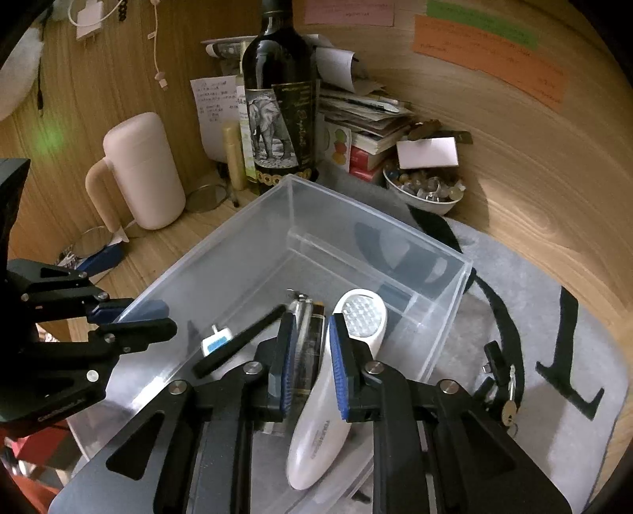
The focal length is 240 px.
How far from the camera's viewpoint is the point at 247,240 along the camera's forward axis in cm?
19.4

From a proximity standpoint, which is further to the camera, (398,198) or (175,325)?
(398,198)

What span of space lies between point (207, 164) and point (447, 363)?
44.0 cm

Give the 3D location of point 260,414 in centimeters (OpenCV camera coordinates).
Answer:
(-1.6, 4.8, 6.6)

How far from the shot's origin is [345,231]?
20.1cm

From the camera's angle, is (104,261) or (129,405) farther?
(104,261)

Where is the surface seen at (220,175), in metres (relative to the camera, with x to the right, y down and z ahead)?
(-0.153, -0.149, 0.377)

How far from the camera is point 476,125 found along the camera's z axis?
22.4 cm

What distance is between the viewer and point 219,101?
0.899ft

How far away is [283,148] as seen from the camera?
0.221m

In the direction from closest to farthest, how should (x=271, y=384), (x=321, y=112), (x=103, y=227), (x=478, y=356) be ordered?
(x=271, y=384)
(x=478, y=356)
(x=321, y=112)
(x=103, y=227)

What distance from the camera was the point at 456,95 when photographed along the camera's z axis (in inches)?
8.49

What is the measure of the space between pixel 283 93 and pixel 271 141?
52 mm

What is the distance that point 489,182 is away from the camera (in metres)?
0.258

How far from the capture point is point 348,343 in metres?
0.093

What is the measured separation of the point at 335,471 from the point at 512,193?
372 mm

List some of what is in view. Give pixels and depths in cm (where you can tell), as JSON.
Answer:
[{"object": "glass tube", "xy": [304, 316]}, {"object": "black-handled brush", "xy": [241, 339], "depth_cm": 14.9}, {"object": "pink jug", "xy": [143, 169], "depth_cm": 22.2}, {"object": "clear plastic bin", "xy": [292, 194]}, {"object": "white plug adapter", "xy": [215, 342], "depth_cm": 14.5}, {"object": "dark wine bottle", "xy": [281, 99], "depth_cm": 18.2}]

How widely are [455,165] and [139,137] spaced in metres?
0.354
